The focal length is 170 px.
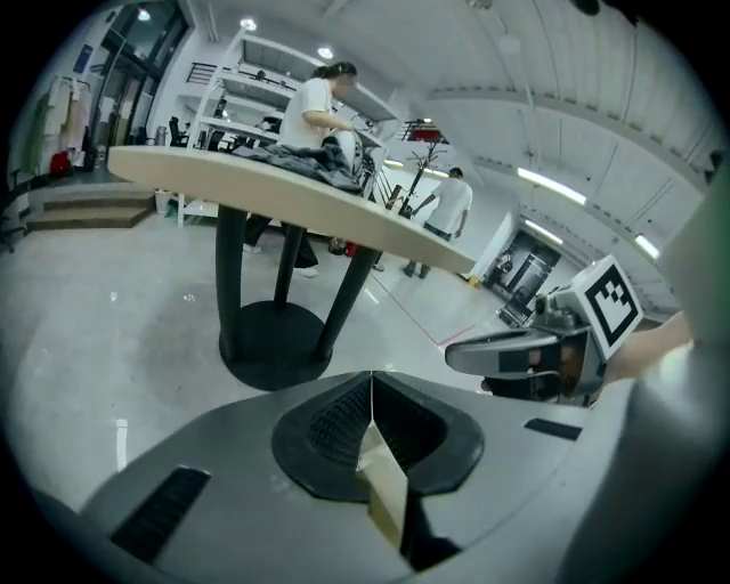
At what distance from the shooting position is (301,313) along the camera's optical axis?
1.02 metres

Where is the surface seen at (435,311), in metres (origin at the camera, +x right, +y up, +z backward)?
(0.793, -0.267, -1.904)

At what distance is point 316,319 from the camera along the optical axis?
1029 mm

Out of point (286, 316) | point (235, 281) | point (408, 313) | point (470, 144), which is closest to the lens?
point (235, 281)

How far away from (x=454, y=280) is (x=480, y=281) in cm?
251.5

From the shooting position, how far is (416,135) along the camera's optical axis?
408.1 centimetres

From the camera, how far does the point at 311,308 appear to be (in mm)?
1105

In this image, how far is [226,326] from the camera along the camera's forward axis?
473 mm

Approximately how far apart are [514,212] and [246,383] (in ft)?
20.20

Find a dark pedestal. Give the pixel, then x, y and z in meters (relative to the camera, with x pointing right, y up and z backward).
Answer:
(272, 342), at (-0.466, -0.266, -0.765)

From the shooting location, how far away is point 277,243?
163.8 cm

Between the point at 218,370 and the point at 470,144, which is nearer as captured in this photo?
the point at 218,370

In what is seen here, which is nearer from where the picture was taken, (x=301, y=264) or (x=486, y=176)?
(x=301, y=264)

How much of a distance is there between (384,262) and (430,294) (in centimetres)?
83.6

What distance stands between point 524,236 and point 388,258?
565.2 centimetres

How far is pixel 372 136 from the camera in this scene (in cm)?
155.8

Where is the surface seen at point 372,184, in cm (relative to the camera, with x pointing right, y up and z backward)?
(7.0, 128.0, -190.8)

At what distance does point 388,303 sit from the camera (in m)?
1.60
